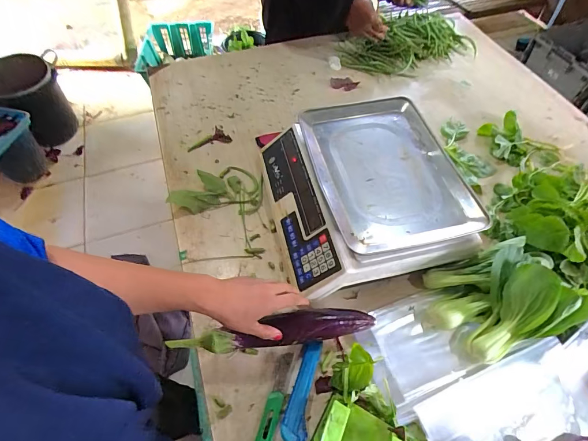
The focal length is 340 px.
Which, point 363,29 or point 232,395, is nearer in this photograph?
point 232,395

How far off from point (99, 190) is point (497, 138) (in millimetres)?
1620

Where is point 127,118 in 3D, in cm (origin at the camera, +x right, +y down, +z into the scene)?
(-85.6, -52.8, 172.8)

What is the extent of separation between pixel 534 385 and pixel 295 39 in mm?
913

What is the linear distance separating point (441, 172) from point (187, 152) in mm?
503

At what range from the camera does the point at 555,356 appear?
1.650 feet

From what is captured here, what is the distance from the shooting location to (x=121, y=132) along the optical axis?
67.75 inches

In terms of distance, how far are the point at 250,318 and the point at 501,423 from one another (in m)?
0.377

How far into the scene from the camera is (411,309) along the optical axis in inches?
21.32

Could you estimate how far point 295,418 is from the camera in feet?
1.473

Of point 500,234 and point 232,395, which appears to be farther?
point 500,234

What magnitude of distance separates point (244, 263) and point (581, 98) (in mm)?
2242

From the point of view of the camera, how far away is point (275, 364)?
19.52 inches

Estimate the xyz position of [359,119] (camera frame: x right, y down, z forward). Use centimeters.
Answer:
(12.4, -19.2, 63.5)

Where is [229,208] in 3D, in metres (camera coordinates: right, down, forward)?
(-0.124, -0.023, 0.647)

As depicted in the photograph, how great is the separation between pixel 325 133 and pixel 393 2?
0.606m

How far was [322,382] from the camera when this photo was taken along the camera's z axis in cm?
48.6

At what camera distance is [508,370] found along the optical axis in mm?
495

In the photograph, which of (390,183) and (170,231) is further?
(170,231)

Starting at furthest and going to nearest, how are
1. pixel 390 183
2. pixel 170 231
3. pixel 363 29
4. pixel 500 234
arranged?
pixel 170 231, pixel 363 29, pixel 500 234, pixel 390 183

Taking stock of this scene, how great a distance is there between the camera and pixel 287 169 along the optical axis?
24.86 inches

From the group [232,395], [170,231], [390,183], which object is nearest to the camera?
[232,395]

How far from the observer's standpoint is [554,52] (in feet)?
6.709
